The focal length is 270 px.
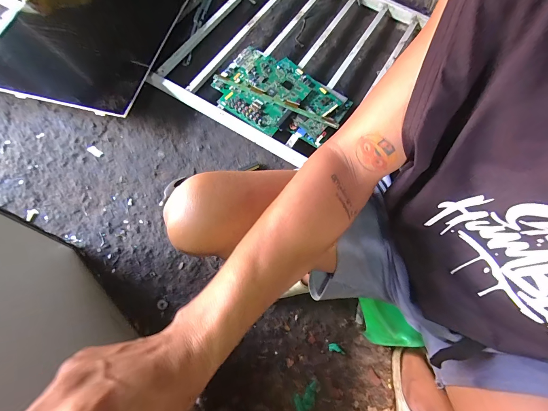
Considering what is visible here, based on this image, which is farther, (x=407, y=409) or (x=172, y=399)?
(x=407, y=409)

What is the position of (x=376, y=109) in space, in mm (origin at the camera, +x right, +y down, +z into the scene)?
(101, -94, 267)

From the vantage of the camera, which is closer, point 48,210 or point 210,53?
point 48,210

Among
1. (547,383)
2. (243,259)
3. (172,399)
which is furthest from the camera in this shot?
(547,383)

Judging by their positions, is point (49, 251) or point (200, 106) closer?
point (49, 251)

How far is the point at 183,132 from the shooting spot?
0.856 meters

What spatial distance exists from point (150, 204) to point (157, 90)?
37.4 centimetres

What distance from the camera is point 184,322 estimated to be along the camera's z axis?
230mm

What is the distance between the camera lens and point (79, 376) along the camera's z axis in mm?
167

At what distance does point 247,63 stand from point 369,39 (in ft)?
1.464

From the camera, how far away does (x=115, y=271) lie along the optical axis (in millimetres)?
710

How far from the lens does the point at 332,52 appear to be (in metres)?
0.990

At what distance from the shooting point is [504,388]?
359 mm

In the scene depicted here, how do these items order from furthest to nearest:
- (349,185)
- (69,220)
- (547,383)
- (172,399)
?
(69,220) > (547,383) > (349,185) > (172,399)

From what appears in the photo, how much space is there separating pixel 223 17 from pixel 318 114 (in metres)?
0.522

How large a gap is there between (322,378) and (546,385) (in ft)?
1.381

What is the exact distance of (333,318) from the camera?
2.254 ft

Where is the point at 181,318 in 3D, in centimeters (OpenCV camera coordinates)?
(-8.0, 9.7, 23.4)

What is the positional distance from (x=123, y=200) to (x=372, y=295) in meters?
0.697

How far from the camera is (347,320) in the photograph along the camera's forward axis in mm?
683

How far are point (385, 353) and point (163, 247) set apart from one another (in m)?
0.624

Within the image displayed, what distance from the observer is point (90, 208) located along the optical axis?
2.533ft

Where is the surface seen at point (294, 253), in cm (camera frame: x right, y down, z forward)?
(2.0, 4.6, 26.0)
